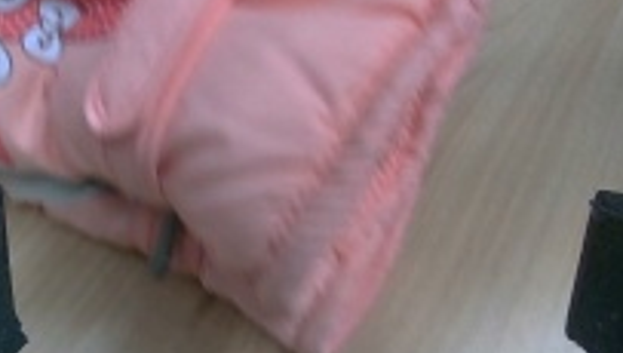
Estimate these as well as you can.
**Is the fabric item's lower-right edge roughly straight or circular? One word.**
Straight

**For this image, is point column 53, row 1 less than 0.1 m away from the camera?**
no

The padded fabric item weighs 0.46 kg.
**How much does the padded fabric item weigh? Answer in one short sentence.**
It weighs 0.46 kg.

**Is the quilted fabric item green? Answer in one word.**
Pink

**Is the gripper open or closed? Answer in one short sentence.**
The gripper is open.

